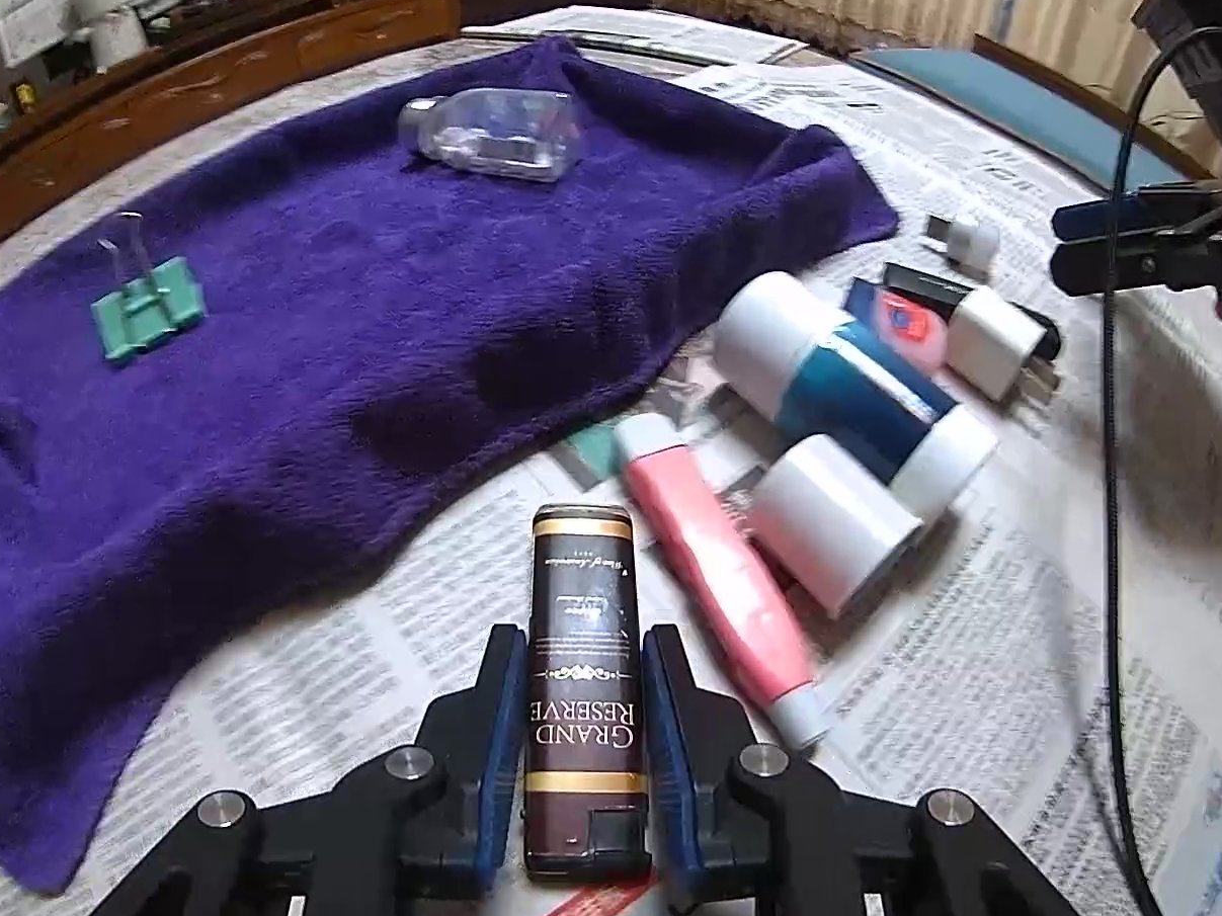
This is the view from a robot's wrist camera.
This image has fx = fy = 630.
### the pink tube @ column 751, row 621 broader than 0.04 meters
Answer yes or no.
No.

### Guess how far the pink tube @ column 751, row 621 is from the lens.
12.2 centimeters.

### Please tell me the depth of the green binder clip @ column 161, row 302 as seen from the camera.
18.6 centimeters.

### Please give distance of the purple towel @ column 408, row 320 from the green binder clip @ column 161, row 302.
10.2 centimeters.

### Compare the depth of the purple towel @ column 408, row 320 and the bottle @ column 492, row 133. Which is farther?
The bottle.

